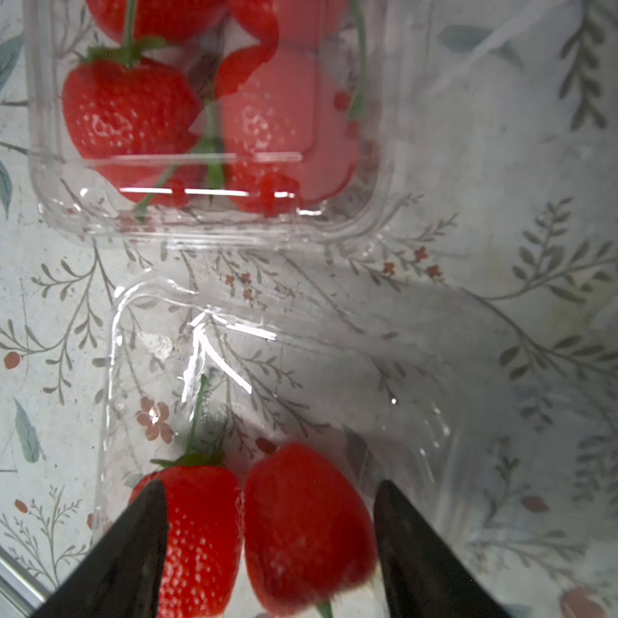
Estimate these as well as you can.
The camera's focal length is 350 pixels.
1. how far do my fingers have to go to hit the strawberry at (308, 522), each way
0.3 inches right / 0.2 inches down / 0.1 inches back.
